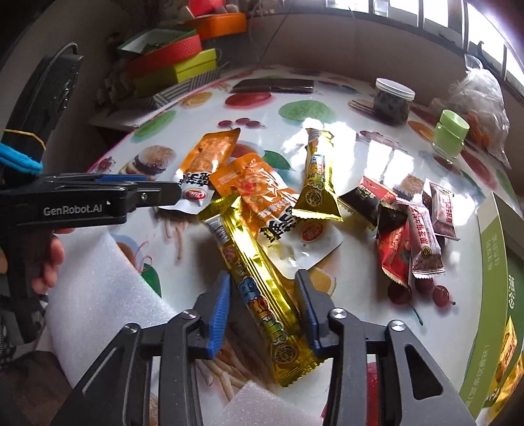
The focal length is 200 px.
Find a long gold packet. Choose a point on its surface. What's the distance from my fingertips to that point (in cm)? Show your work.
Where the fingertips would meet: at (263, 278), depth: about 12.9 cm
Long gold packet: at (271, 308), depth: about 10.0 cm
Ahead = object depth - fingertip depth = 10.0 - 12.9 = -2.9 cm
Right of the fingertips: about 0.4 cm
Down from the fingertips: about 0.8 cm
Straight-line distance = sqrt(ahead^2 + right^2 + down^2) = sqrt((-2.9)^2 + 0.4^2 + 0.8^2) = 3.0 cm
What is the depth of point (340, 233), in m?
0.14
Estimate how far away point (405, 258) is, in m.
0.11
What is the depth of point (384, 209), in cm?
12.5
